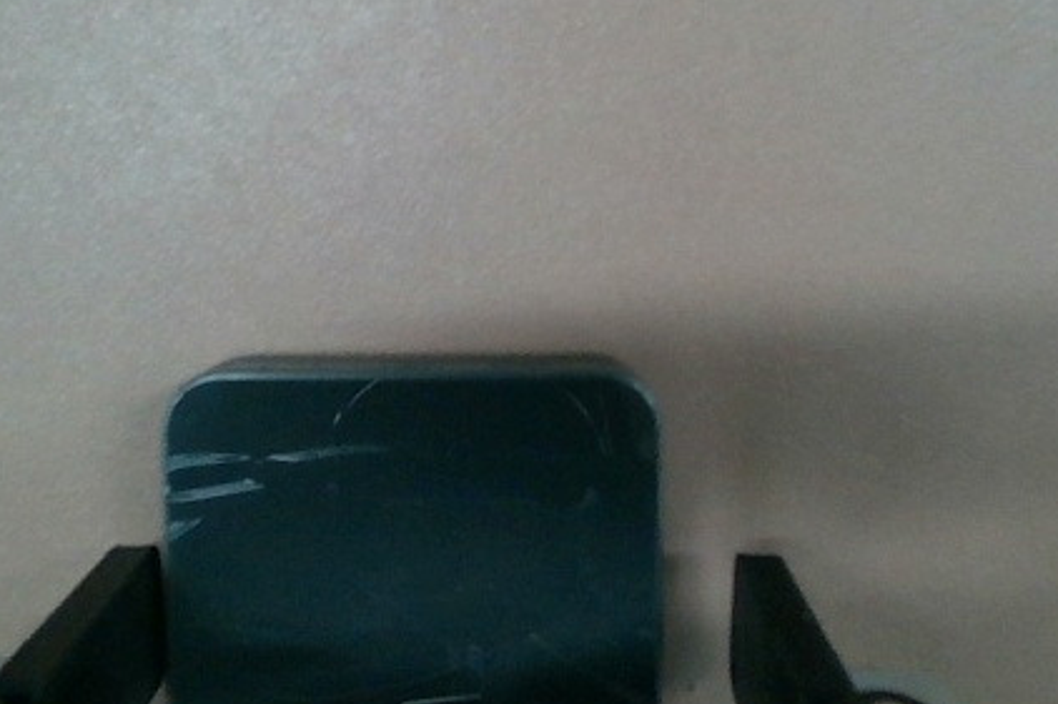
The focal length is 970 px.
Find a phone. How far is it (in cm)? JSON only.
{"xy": [417, 610], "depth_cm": 14.1}
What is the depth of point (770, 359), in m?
0.16
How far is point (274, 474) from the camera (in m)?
0.14
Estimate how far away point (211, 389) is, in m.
0.14
